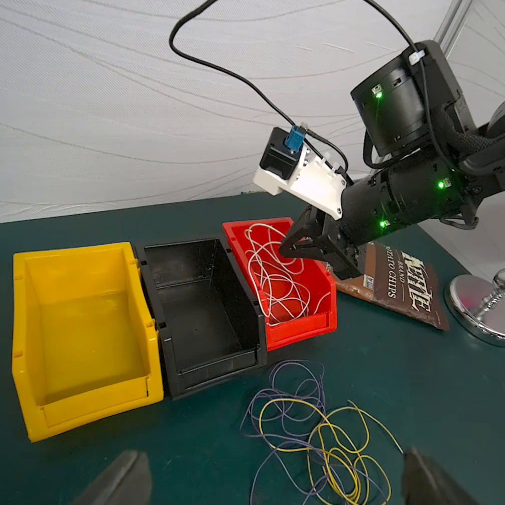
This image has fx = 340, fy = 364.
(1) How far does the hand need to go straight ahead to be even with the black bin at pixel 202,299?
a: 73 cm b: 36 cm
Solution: b: 36 cm
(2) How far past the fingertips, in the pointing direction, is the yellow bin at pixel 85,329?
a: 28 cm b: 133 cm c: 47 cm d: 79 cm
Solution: a: 28 cm
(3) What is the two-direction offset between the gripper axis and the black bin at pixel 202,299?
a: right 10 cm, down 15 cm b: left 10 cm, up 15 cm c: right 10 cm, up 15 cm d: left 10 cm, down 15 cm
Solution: d: left 10 cm, down 15 cm
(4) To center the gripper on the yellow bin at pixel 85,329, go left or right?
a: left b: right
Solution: a: left
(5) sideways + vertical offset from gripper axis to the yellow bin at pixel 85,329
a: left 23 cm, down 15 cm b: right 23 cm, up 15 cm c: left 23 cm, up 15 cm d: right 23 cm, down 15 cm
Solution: a: left 23 cm, down 15 cm
